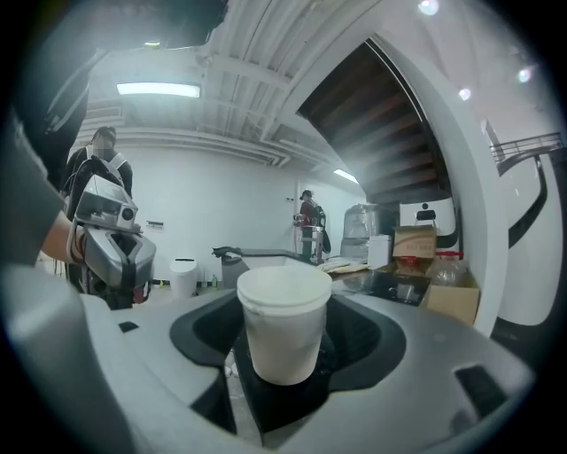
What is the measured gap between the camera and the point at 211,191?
227.3 cm

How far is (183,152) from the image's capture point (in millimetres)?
2047

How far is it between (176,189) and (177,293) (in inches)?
67.16

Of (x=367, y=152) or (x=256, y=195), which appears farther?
(x=256, y=195)

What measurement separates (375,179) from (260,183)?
2115mm

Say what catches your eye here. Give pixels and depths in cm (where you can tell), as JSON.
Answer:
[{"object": "white bin", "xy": [184, 277], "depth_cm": 155.5}, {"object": "white paper cup", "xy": [283, 341]}, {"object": "cardboard box", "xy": [453, 297]}]

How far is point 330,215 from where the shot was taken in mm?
3473

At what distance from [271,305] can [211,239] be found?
2.50m

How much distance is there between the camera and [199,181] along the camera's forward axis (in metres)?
2.18

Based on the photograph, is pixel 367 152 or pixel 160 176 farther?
pixel 160 176

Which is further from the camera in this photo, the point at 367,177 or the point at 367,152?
the point at 367,177

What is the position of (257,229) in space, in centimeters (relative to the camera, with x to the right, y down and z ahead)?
(-47.8, 3.4, 261.9)

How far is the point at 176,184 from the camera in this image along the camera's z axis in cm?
200.1

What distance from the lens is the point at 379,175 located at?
5.742 feet

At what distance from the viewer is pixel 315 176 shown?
11.025 ft

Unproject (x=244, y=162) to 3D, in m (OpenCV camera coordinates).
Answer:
(-0.753, -1.322, 2.573)

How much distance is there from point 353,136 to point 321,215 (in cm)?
135.7

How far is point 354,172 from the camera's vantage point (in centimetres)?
198.0
